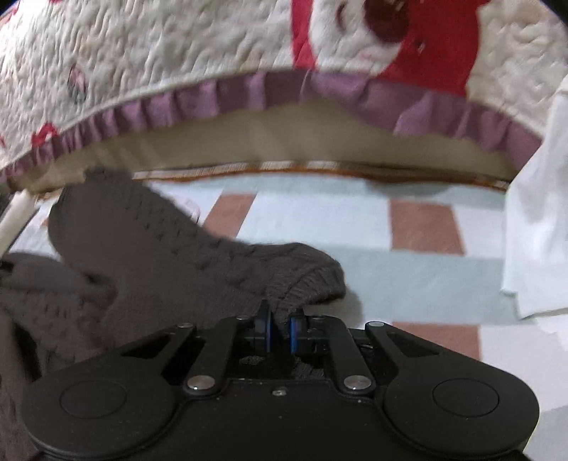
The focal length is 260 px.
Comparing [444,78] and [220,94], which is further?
[220,94]

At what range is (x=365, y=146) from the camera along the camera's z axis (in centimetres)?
25.9

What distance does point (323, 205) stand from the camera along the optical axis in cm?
24.8

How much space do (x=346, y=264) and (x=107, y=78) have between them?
0.38m

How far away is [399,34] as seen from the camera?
0.441 feet

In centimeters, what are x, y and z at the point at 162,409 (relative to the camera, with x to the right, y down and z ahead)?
(-2.5, 3.4, 4.4)

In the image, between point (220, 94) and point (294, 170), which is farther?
point (294, 170)

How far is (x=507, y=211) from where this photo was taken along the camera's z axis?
0.18m

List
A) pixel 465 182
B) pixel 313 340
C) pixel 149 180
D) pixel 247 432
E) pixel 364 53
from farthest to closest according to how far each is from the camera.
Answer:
1. pixel 149 180
2. pixel 465 182
3. pixel 364 53
4. pixel 313 340
5. pixel 247 432

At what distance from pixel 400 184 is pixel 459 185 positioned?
0.07 meters

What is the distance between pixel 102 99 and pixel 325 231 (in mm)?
359

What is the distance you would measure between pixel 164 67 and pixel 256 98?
12.0cm

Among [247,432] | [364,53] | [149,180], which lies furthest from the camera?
[149,180]

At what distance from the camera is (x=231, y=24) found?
0.19m

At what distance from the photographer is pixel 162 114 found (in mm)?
274

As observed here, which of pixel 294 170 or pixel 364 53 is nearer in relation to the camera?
pixel 364 53

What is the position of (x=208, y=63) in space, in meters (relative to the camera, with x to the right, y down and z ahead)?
(-0.076, -0.193, 0.222)

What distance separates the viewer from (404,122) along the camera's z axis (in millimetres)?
181

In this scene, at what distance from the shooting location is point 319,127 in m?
0.26

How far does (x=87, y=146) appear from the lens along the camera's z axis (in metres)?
0.36

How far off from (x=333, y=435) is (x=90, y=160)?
21.43 inches

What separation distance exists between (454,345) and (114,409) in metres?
0.18

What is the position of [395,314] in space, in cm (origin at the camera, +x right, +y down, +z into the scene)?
(7.8, 4.5, 16.4)
